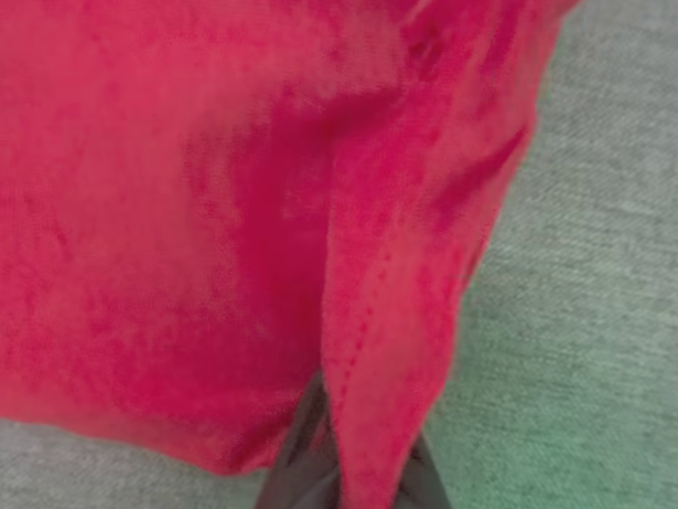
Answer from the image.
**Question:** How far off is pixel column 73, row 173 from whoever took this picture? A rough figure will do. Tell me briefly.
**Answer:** Estimated at 9 centimeters.

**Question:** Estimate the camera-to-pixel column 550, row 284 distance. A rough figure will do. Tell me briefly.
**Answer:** 9 centimeters.

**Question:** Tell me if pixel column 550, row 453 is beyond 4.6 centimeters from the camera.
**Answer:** yes

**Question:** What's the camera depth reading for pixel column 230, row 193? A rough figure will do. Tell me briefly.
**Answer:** Somewhere near 9 centimeters.

